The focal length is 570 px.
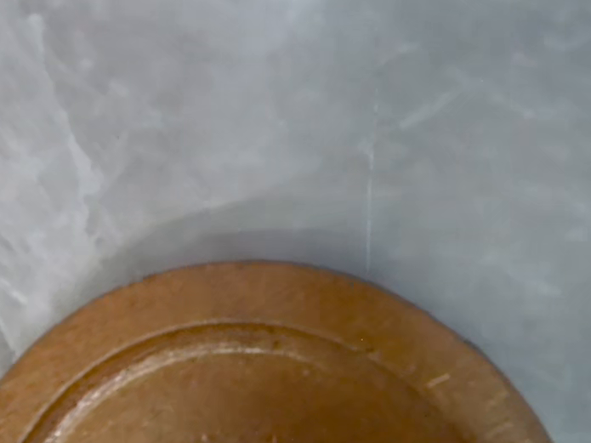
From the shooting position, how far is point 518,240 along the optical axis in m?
0.096

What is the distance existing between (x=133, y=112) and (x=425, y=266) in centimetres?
5.8

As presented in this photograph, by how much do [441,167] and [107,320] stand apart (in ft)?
0.201

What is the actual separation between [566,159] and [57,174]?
8.9 centimetres

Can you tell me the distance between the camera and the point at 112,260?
10.4cm

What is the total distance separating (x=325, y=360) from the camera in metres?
0.090

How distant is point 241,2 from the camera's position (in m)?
0.105

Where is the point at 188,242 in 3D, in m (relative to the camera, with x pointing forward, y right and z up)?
(0.103, -0.019, -0.004)

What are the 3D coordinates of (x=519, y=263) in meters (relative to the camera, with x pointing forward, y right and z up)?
(0.096, 0.037, -0.007)

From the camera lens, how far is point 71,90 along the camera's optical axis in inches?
4.22

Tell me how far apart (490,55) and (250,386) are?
6.5cm

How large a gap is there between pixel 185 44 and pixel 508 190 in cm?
6.1

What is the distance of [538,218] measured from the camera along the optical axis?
0.316 ft

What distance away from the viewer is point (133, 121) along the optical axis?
10.5 centimetres

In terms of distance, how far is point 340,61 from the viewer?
10.2cm

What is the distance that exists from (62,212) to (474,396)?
7.7 centimetres

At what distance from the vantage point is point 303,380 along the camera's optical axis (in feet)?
0.296

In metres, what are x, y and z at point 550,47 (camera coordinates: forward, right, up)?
(0.099, 0.042, 0.027)
